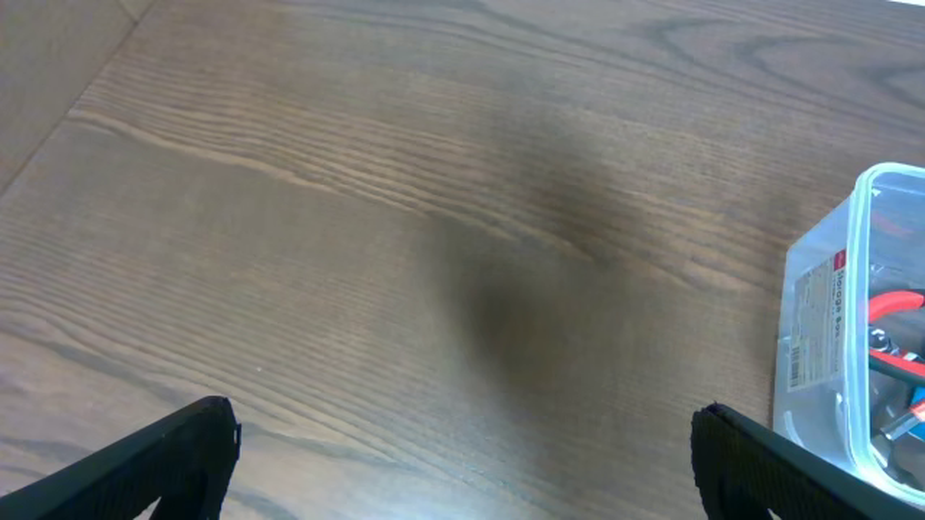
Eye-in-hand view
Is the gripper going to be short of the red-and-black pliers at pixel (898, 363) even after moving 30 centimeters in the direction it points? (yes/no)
No

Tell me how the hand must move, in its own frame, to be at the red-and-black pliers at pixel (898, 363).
27.0 centimeters to the right, 11.2 centimeters down and 16.2 centimeters forward

